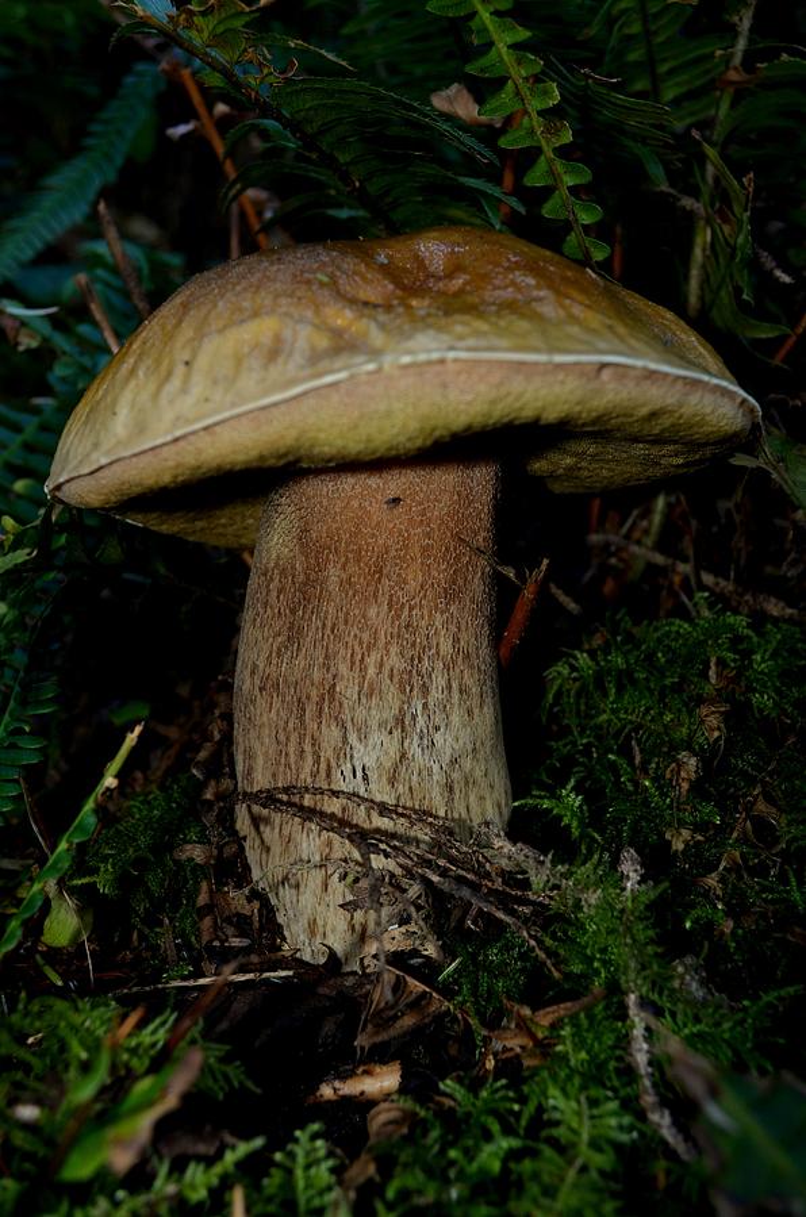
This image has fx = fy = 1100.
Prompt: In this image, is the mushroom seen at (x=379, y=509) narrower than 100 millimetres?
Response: no

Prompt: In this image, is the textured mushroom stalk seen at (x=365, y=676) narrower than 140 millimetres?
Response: yes

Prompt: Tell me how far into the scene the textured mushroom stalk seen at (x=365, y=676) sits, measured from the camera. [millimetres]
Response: I'd estimate 251 millimetres.

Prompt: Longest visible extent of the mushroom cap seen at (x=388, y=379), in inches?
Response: Probably 4.8 inches.

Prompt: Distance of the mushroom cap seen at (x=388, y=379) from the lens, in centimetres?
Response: I'd estimate 19.3 centimetres.

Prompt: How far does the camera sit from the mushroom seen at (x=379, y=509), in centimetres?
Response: Approximately 25.0 centimetres.

